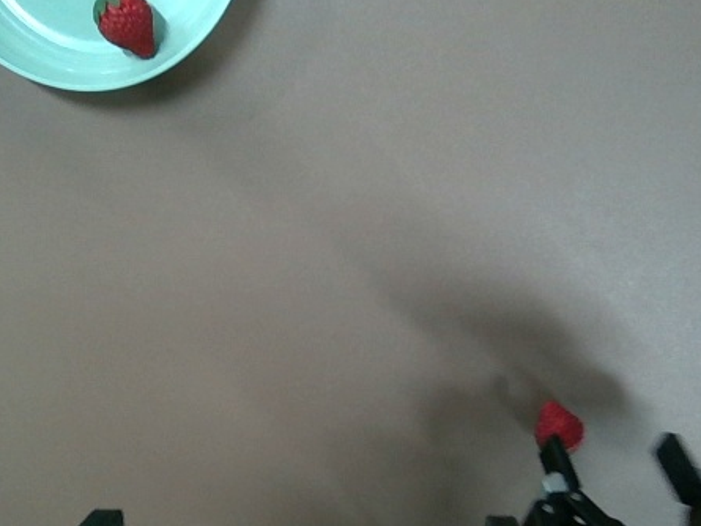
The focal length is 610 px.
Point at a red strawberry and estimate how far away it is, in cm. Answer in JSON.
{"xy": [123, 16], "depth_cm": 33.1}
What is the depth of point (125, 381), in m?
0.435
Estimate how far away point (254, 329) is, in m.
0.415
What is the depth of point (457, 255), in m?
0.389
